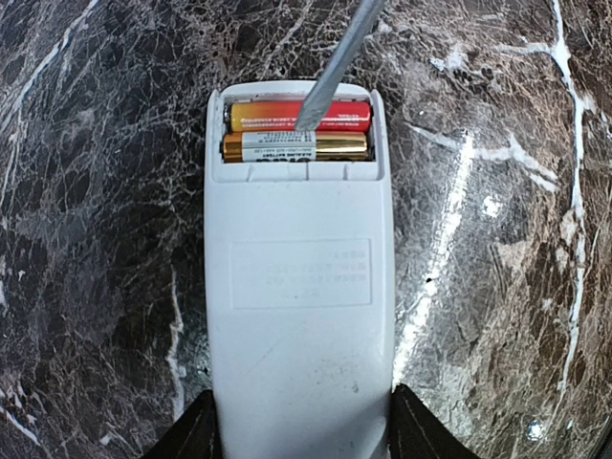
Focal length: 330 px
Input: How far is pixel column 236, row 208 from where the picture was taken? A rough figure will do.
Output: Approx. 3 in.
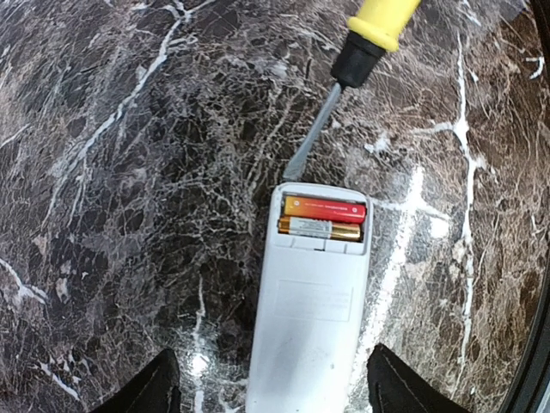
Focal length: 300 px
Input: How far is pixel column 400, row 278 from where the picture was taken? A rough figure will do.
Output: Approx. 6 in.
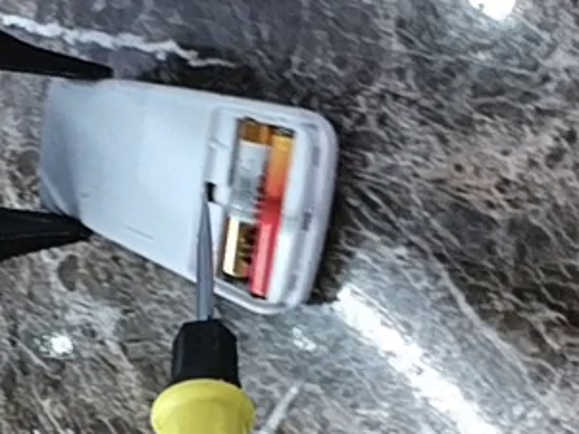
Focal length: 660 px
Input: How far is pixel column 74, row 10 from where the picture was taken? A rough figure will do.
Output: Approx. 10 in.
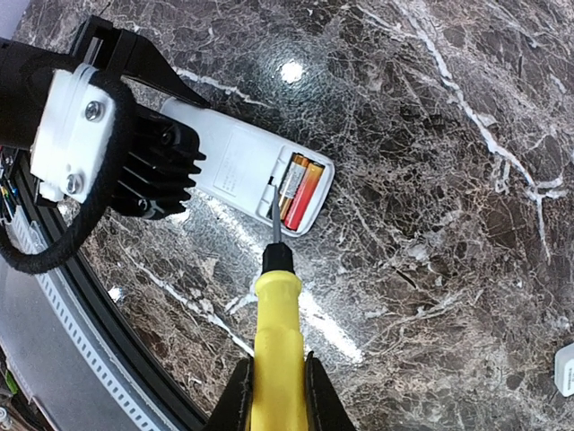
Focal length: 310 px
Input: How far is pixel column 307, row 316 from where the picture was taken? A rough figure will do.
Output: Approx. 8 in.
